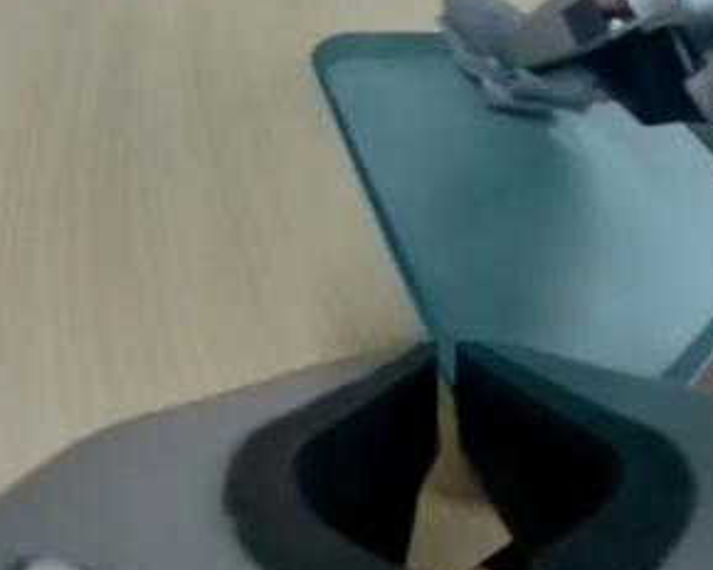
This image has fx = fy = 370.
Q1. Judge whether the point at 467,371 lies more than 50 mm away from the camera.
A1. yes

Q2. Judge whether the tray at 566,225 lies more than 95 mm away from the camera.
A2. yes

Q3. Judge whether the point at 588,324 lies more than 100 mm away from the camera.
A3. yes

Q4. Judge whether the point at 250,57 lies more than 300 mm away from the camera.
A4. no

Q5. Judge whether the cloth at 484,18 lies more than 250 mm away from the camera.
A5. no

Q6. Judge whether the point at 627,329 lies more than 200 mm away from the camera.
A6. no

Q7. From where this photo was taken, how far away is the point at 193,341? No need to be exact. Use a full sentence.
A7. Along the camera's viewing axis, the point at 193,341 is 124 mm out.

